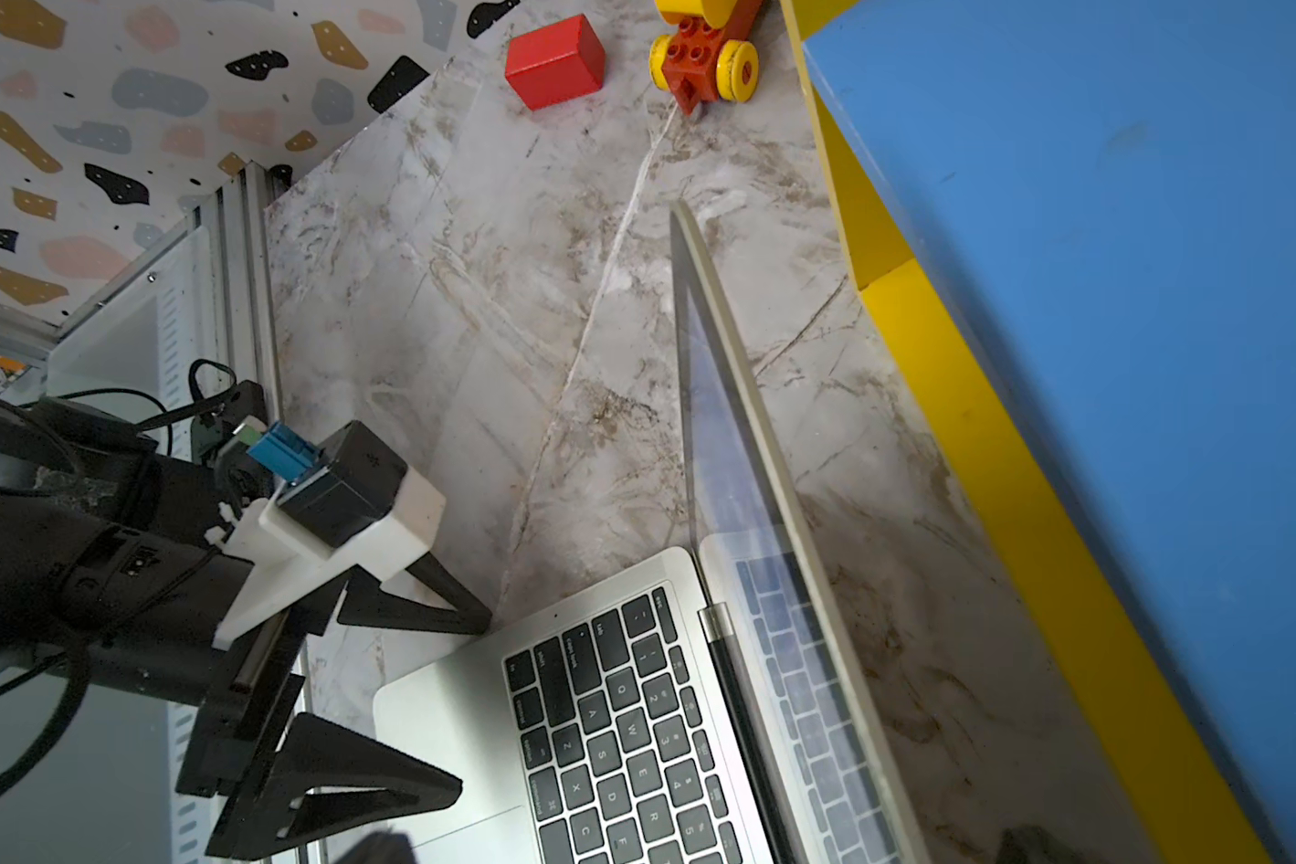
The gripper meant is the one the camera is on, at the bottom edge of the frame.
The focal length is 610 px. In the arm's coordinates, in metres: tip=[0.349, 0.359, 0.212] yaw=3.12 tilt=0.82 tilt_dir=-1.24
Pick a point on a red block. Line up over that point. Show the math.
Red block: at (559, 54)
Spot straight below the gripper: (864, 762)
Offset right in the picture ≈ -0.158 m
Offset up in the picture ≈ 0.390 m
Picture right, in the arm's axes = (cos(yaw), sin(yaw)) = (cos(3.12), sin(3.12)) = (-1.000, 0.022)
Picture up, in the arm's axes = (-sin(yaw), cos(yaw)) = (-0.022, -1.000)
Move = offset right * picture right + offset up * picture up = -0.158 * (-1.000, 0.022) + 0.390 * (-0.022, -1.000) = (0.149, -0.393) m
Goal = tip + move = (0.349, 0.359) + (0.149, -0.393) = (0.498, -0.034) m
Length of the move = sqrt(0.149^2 + (-0.393)^2) = 0.420 m
Lined up before moving (within 0.02 m)? 0.420 >= 0.02, so no
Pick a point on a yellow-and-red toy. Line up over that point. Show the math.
Yellow-and-red toy: at (699, 77)
Spot straight below the gripper: (864, 762)
Offset right in the picture ≈ -0.064 m
Offset up in the picture ≈ 0.339 m
Picture right, in the arm's axes = (cos(yaw), sin(yaw)) = (cos(3.12), sin(3.12)) = (-1.000, 0.022)
Picture up, in the arm's axes = (-sin(yaw), cos(yaw)) = (-0.022, -1.000)
Move = offset right * picture right + offset up * picture up = -0.064 * (-1.000, 0.022) + 0.339 * (-0.022, -1.000) = (0.057, -0.340) m
Goal = tip + move = (0.349, 0.359) + (0.057, -0.340) = (0.406, 0.019) m
Length of the move = sqrt(0.057^2 + (-0.340)^2) = 0.345 m
Lined up before moving (within 0.02 m)? 0.345 >= 0.02, so no
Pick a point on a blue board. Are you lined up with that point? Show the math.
Blue board: at (1241, 191)
Spot straight below the gripper: (864, 762)
Offset right in the picture ≈ 0.103 m
Offset up in the picture ≈ 0.118 m
Picture right, in the arm's axes = (cos(yaw), sin(yaw)) = (cos(3.12), sin(3.12)) = (-1.000, 0.022)
Picture up, in the arm's axes = (-sin(yaw), cos(yaw)) = (-0.022, -1.000)
Move = offset right * picture right + offset up * picture up = 0.103 * (-1.000, 0.022) + 0.118 * (-0.022, -1.000) = (-0.106, -0.116) m
Goal = tip + move = (0.349, 0.359) + (-0.106, -0.116) = (0.243, 0.243) m
Length of the move = sqrt((-0.106)^2 + (-0.116)^2) = 0.157 m
Lined up (within 0.02 m)? 0.157 >= 0.02, so no
